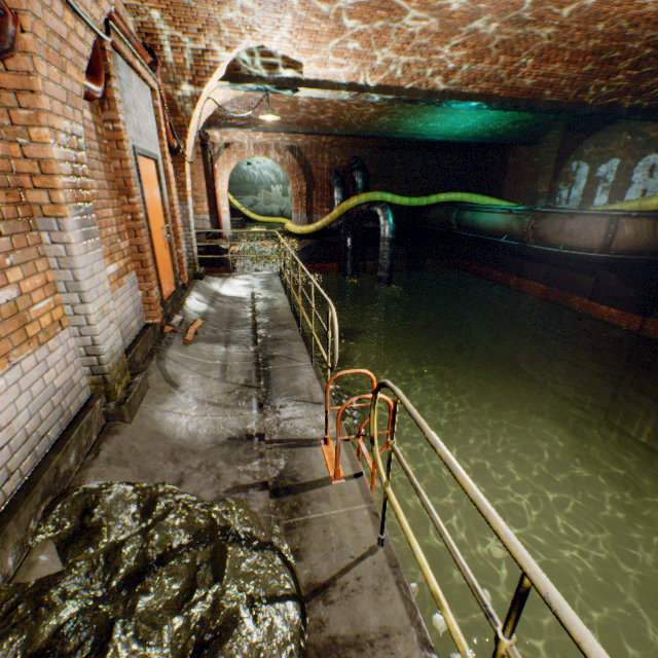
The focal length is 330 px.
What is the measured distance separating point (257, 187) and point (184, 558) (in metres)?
25.7

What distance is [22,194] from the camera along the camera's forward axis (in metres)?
2.20

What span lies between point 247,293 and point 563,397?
11492 millimetres

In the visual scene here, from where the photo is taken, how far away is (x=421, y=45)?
5602 millimetres

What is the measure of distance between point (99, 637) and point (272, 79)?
794 cm

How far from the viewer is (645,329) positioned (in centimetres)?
936

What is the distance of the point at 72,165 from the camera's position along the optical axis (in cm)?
242

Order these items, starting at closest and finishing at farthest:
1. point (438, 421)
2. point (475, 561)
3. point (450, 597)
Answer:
point (450, 597), point (475, 561), point (438, 421)

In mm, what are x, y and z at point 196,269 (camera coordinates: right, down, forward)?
(-3122, -1397, 7773)

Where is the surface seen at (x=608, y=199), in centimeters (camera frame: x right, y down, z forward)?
(1017, -470, 1199)

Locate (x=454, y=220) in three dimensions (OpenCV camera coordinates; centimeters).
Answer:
(539, -464, 1409)

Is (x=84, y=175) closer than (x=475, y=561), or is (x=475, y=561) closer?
(x=84, y=175)

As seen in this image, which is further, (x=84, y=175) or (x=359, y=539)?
(x=84, y=175)

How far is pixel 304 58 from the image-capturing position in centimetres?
584

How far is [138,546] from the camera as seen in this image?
196 centimetres

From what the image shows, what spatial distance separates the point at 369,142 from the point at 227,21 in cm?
1200

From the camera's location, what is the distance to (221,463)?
2.92 metres

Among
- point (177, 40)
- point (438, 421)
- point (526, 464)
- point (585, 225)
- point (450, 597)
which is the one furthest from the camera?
point (438, 421)

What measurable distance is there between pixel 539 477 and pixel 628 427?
328cm

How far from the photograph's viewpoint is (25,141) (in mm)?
2131

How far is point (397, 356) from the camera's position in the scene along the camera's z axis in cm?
1634

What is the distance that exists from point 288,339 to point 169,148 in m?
4.43

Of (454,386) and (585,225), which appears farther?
(454,386)
